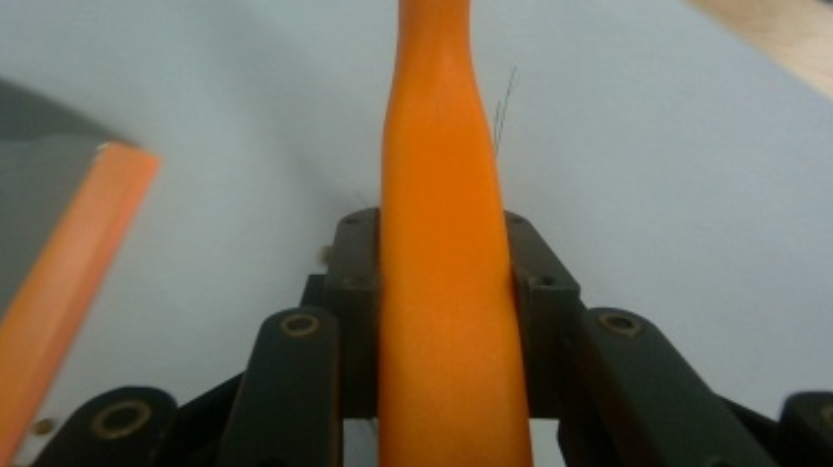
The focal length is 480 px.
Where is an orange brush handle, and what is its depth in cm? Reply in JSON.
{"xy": [450, 399], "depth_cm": 7.1}
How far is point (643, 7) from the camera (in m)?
0.22
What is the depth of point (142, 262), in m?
0.15
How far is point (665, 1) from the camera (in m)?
0.22
